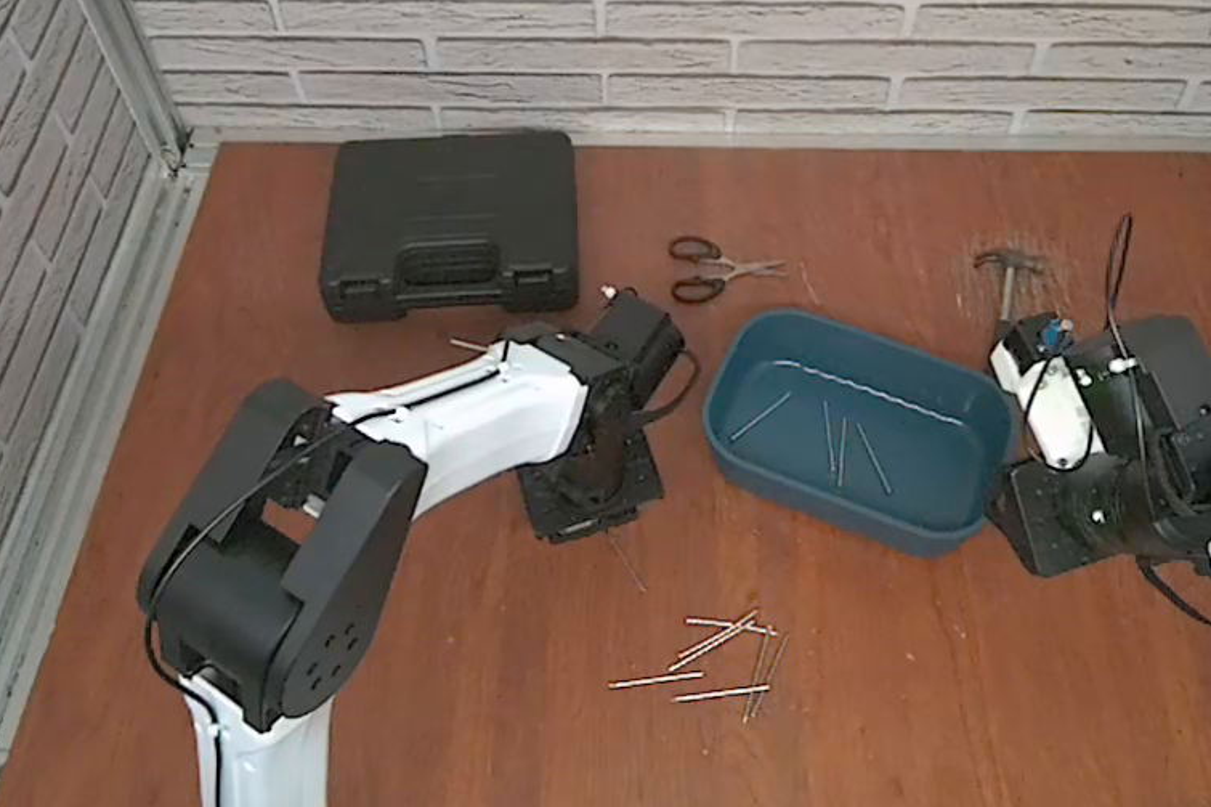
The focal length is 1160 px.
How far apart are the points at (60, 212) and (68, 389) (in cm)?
16.5
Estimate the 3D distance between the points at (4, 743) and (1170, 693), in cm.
87.0
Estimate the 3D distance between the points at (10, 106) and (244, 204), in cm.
25.0
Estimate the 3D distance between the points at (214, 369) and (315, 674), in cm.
60.3
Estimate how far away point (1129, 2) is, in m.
1.134
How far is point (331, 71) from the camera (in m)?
1.207
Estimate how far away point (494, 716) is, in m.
0.860
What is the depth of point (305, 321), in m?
1.074
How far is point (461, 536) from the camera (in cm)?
94.9
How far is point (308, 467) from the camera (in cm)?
55.7
